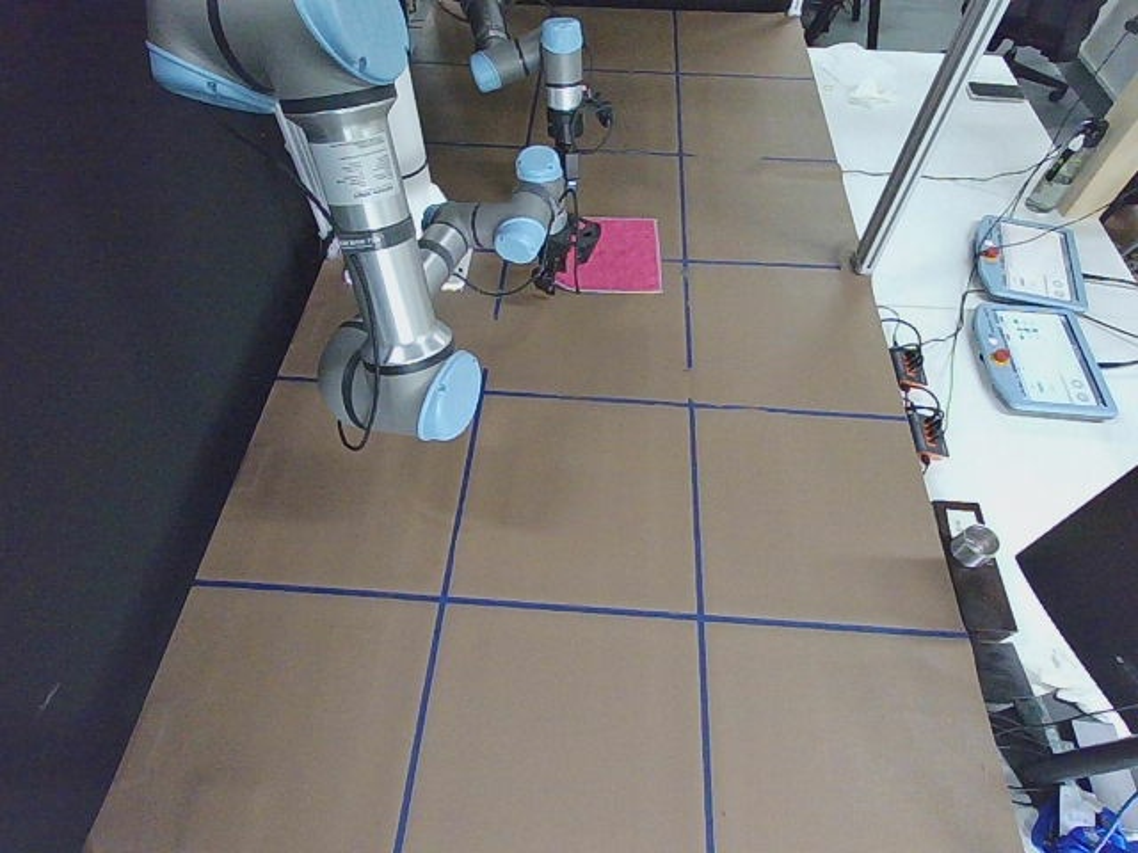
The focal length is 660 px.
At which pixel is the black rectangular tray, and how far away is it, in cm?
(985, 606), 105.8 cm
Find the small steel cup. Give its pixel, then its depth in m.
(975, 546), 1.097 m
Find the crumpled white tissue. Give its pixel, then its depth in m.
(870, 98), 2.038 m
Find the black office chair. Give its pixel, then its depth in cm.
(1057, 32), 297.6 cm
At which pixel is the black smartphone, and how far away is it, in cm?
(984, 89), 206.5 cm
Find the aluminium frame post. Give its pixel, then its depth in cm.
(973, 43), 102.5 cm
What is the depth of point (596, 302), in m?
1.40
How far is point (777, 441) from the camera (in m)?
1.19
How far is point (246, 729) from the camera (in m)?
0.92
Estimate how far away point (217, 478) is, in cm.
126.3
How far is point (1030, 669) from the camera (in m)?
1.05
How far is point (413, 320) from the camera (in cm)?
77.1
